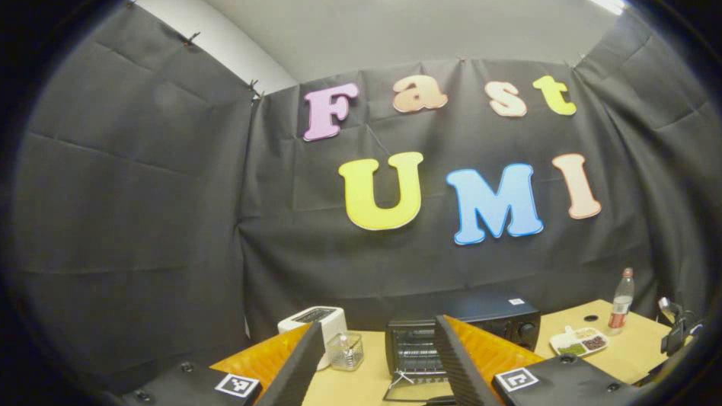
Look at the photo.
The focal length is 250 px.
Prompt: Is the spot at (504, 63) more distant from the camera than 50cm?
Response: yes

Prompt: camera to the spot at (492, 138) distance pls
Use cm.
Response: 91.8cm

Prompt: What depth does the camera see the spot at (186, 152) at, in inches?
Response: 34.4in

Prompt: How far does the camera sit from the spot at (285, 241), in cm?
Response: 103.7cm

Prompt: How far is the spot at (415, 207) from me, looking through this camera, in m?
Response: 0.933m

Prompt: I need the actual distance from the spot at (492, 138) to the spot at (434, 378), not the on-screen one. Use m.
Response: 1.026m

